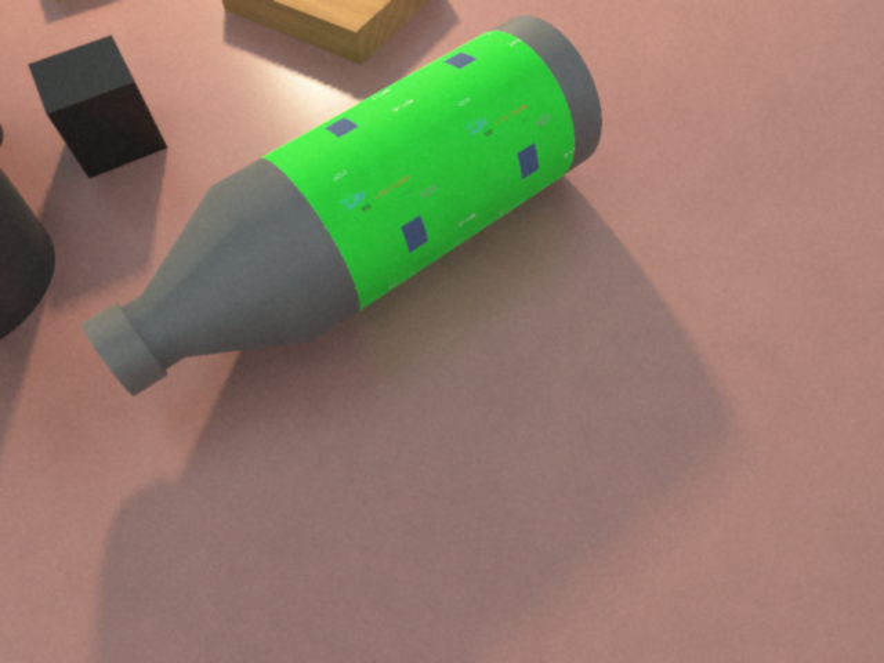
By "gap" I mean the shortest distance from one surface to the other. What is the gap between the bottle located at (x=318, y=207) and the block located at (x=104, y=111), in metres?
Approximately 0.09 metres.
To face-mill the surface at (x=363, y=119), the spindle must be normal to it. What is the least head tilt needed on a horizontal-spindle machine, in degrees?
Approximately 79 degrees.
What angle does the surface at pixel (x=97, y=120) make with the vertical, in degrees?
Approximately 0 degrees.
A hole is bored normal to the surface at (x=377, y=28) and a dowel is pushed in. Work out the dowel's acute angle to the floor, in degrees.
Approximately 0 degrees.
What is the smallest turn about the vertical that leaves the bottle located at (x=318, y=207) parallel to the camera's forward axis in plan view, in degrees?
Approximately 56 degrees.
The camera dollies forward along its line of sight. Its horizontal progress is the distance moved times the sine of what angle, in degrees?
Approximately 32 degrees.
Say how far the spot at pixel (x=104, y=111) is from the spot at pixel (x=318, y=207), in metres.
Approximately 0.14 metres.
